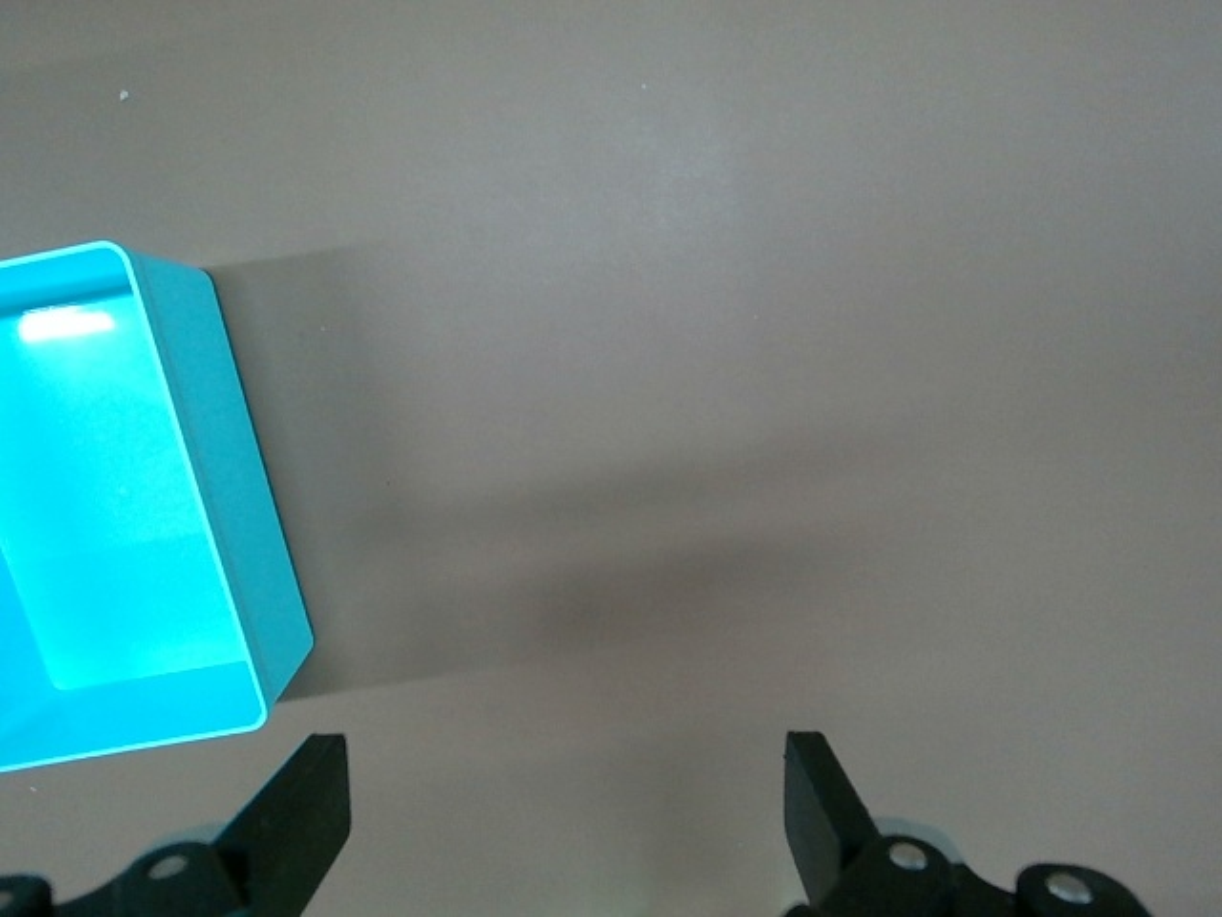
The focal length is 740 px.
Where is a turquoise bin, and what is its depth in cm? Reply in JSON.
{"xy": [155, 625], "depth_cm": 58.5}
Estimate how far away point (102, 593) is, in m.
0.579
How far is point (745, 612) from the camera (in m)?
0.576
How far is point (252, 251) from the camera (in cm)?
52.3
